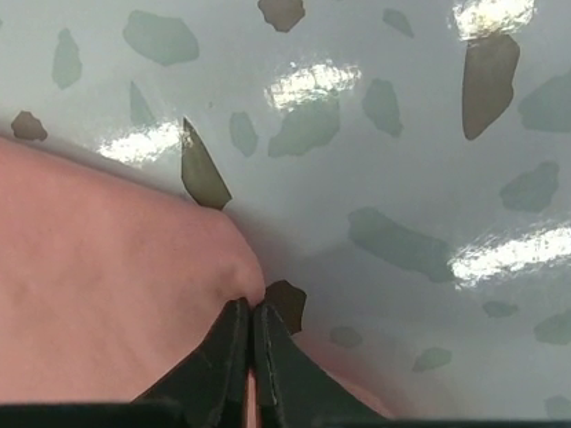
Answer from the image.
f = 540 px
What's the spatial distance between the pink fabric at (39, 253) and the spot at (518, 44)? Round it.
14 centimeters
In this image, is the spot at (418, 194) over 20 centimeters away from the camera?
nope
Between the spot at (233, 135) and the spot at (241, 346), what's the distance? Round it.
6 centimeters
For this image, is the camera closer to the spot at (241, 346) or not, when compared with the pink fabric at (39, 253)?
yep
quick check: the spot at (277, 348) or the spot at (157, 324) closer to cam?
the spot at (277, 348)
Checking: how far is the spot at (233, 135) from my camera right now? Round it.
14 centimeters
